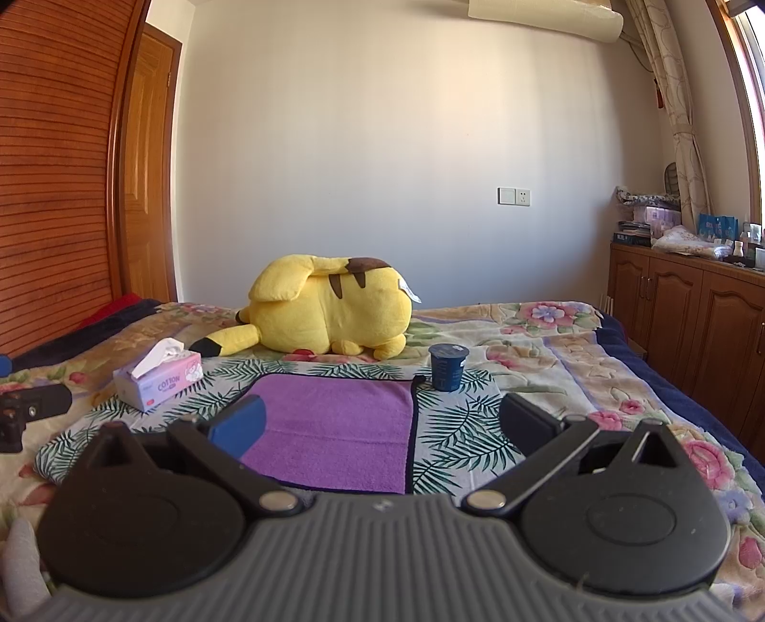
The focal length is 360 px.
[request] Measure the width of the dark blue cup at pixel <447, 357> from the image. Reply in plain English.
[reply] A gripper closing on the dark blue cup at pixel <447, 357> needs an opening of about 53mm.
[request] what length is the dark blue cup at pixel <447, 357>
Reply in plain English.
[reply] Physically, the dark blue cup at pixel <447, 357> is about 82mm in length.
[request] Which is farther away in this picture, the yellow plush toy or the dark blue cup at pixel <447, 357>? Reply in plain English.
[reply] Checking the yellow plush toy against the dark blue cup at pixel <447, 357>, the farther from the camera turns out to be the yellow plush toy.
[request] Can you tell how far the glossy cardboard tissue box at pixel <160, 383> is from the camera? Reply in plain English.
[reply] From the viewpoint of this photo, the glossy cardboard tissue box at pixel <160, 383> is 493mm away.
